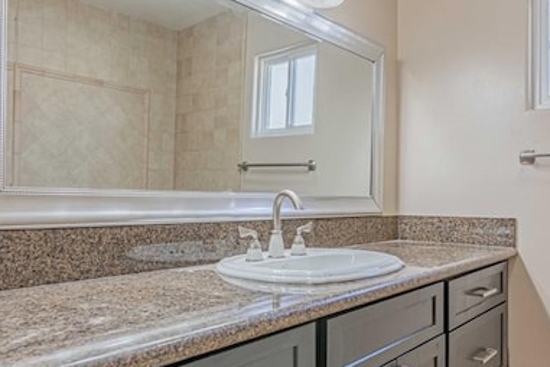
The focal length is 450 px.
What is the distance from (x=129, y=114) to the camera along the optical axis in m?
1.27

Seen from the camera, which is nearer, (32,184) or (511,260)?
(32,184)

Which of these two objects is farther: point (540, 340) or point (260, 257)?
point (540, 340)

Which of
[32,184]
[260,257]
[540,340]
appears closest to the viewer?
[32,184]

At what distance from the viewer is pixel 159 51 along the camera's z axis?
1343 millimetres

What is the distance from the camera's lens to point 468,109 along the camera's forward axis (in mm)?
2049

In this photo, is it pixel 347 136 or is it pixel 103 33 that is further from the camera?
pixel 347 136

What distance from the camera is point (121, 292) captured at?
98 cm

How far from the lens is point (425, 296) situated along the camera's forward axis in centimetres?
126

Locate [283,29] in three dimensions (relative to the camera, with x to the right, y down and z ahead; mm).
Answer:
(36, -577, 1718)

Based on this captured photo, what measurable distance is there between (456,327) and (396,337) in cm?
40

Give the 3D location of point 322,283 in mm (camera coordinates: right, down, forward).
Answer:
(114, 239, 1044)

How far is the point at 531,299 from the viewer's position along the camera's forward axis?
5.98ft

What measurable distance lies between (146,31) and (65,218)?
580 mm

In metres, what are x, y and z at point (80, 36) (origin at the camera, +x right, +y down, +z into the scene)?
(-0.49, -0.37, 1.18)

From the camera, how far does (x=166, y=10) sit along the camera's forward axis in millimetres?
1355

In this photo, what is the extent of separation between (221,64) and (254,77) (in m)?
0.15

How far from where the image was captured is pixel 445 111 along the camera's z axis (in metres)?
2.13

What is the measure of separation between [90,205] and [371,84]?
1.49 meters

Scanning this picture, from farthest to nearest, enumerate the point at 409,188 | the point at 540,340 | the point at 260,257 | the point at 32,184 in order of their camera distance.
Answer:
1. the point at 409,188
2. the point at 540,340
3. the point at 260,257
4. the point at 32,184

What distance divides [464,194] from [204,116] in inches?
50.3

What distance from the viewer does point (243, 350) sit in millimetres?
774

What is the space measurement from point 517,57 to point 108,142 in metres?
1.70
